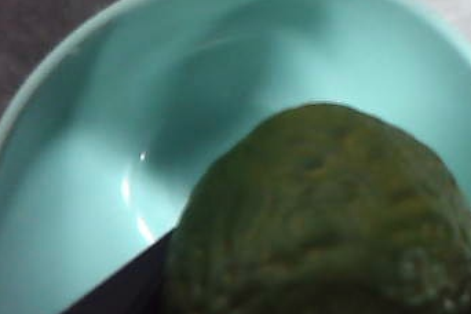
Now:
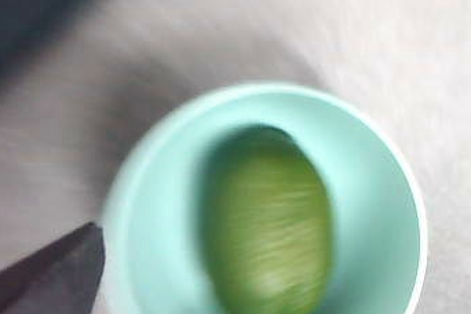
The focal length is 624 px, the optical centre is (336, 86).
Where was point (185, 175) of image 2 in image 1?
[134, 100]
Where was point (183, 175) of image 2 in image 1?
[132, 100]
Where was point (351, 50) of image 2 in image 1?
out of view
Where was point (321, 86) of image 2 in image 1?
out of view
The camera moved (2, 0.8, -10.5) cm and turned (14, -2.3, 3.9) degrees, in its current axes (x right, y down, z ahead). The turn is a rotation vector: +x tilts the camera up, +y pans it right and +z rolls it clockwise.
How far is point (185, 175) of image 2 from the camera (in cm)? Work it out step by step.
In image 1: (134, 100)
Lens distortion: small
With the camera's turn undone = (134, 100) rotated by (-14, 2.3, -3.9) degrees = (161, 269)
Parallax in y = 269 − 175 = 94 px
Pixels from centre = 269 − 86 = 183 px
Depth = (focal length × move down − pixels from centre × move ahead) ÷ parallax = (624 × 0.8 − 183 × (-10.5)) ÷ 94 = (499.2 − (-1921.5)) ÷ 94 = 2420.7 ÷ 94 = 25.8 cm
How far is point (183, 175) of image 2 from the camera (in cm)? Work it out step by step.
In image 1: (132, 100)
Lens distortion: small
With the camera's turn undone = (132, 100) rotated by (-14, 2.3, -3.9) degrees = (159, 269)
Parallax in y = 269 − 175 = 94 px
Pixels from centre = 269 − 86 = 183 px
Depth = (focal length × move down − pixels from centre × move ahead) ÷ parallax = (624 × 0.8 − 183 × (-10.5)) ÷ 94 = (499.2 − (-1921.5)) ÷ 94 = 2420.7 ÷ 94 = 25.8 cm
